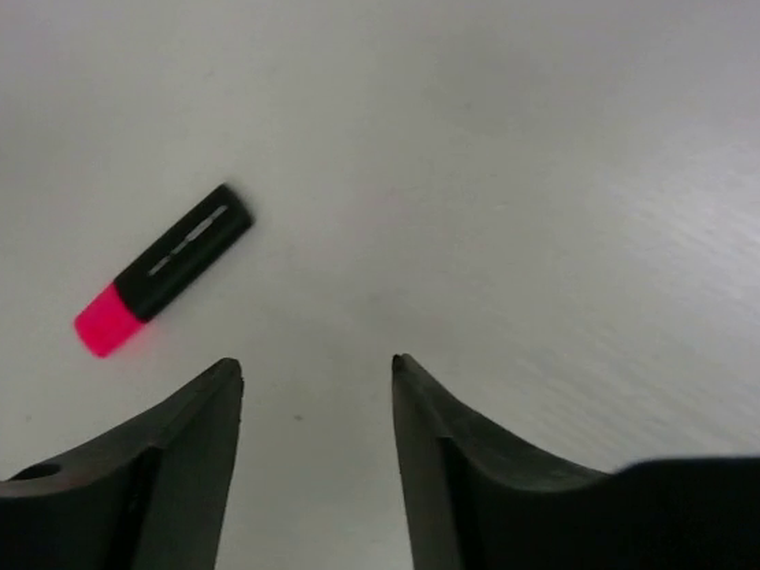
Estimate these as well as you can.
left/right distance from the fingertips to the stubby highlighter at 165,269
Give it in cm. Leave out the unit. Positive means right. -7.1
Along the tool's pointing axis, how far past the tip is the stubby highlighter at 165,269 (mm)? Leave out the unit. 86
